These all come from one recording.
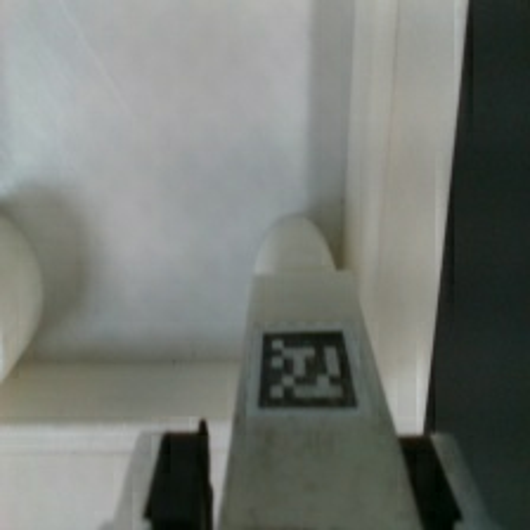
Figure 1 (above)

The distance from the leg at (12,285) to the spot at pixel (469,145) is 168mm.
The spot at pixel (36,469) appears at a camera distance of 130mm.
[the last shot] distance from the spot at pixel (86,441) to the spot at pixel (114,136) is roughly 60mm
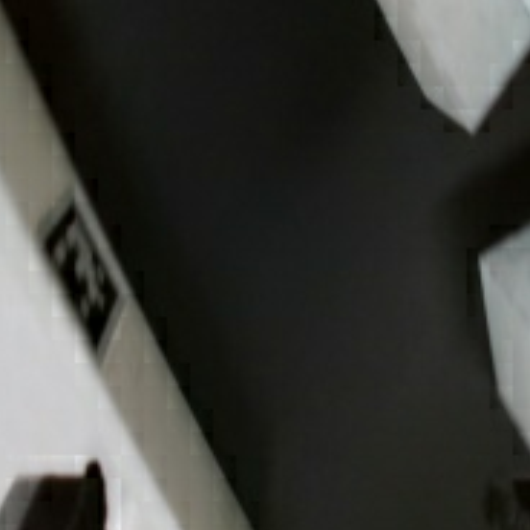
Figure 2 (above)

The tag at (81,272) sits 123mm from the camera.
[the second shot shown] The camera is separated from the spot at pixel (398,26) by 114mm.
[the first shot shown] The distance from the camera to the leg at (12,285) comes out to 130mm.
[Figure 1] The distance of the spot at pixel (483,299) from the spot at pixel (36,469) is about 175mm.
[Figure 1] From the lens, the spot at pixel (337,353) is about 81mm away.
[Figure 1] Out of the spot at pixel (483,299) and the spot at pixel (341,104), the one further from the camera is the spot at pixel (483,299).
